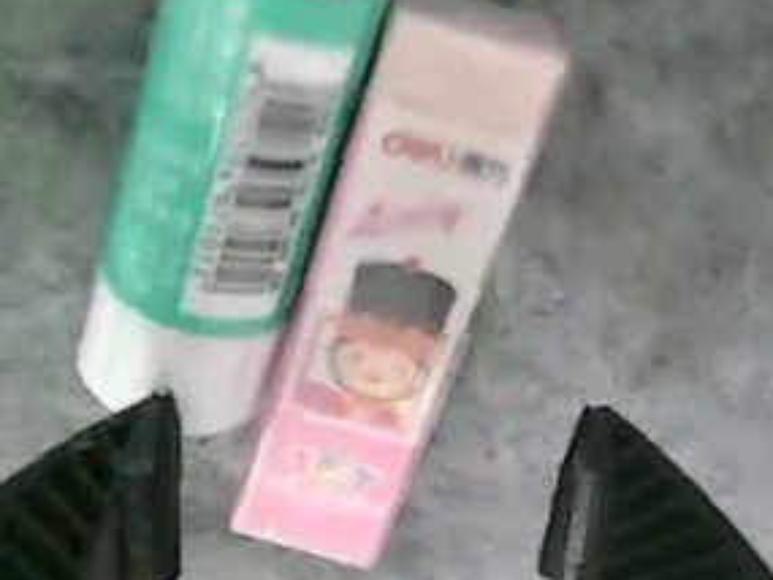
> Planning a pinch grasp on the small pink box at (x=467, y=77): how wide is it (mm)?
Around 17 mm.
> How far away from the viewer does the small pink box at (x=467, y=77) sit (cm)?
Around 11.0 cm.
